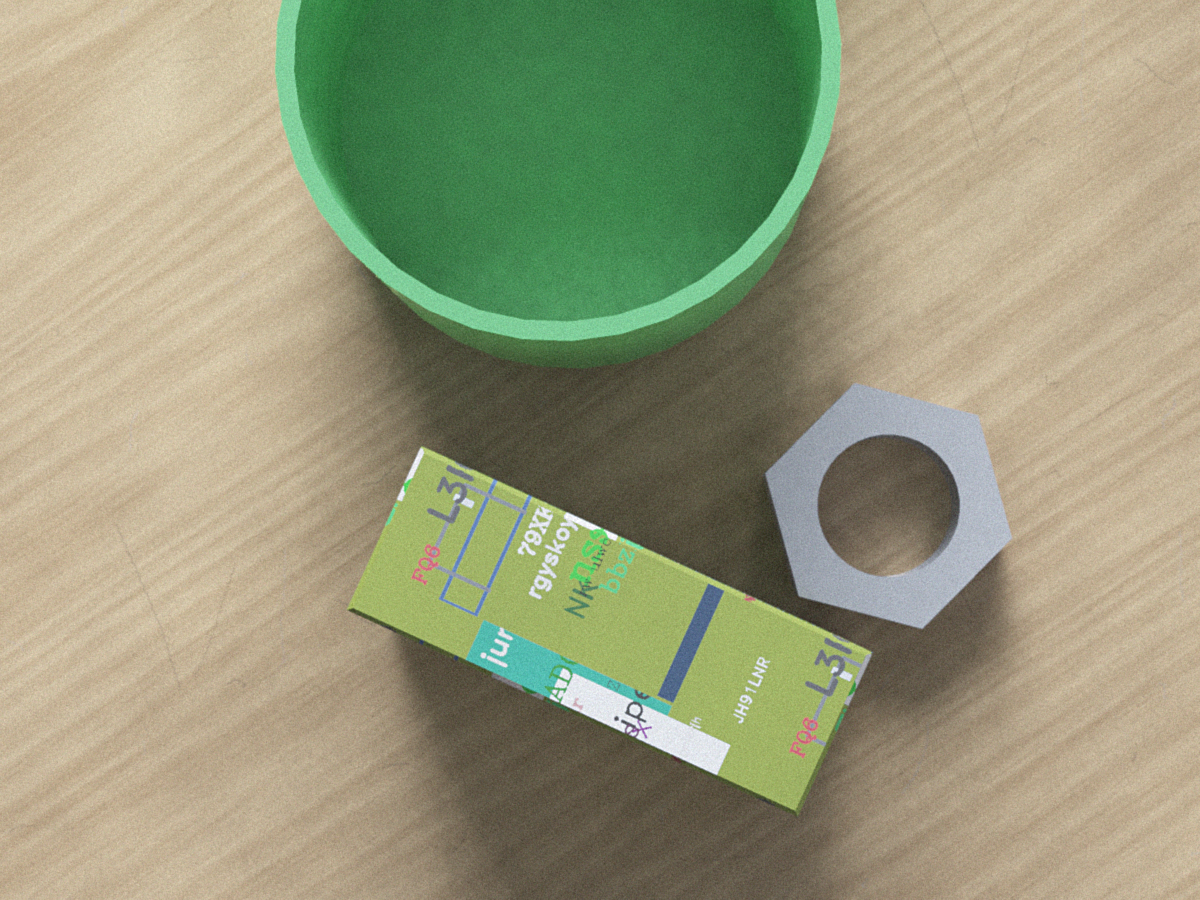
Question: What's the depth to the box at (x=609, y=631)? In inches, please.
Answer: 24.1 in

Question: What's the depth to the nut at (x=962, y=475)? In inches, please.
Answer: 26.7 in

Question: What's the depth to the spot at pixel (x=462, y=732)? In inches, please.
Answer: 27.5 in

